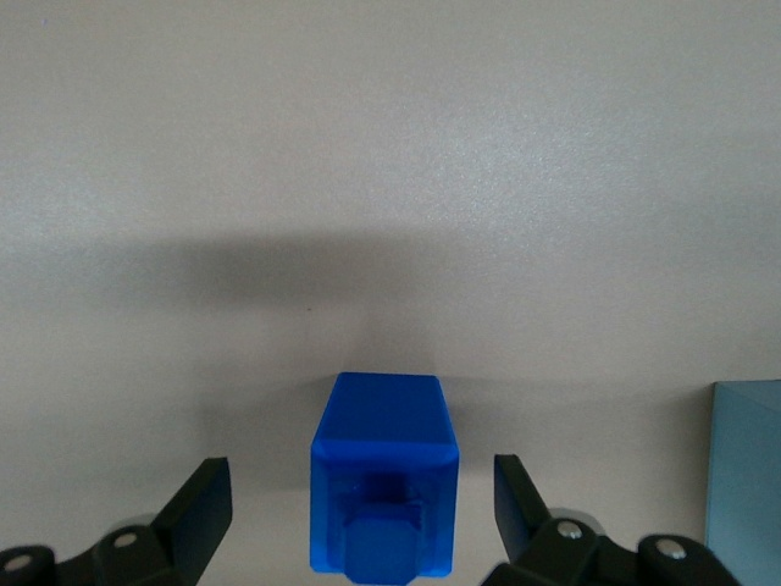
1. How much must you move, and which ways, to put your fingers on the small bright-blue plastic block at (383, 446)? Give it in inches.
Right 0.2 in, then up 0.3 in, then back 0.3 in.
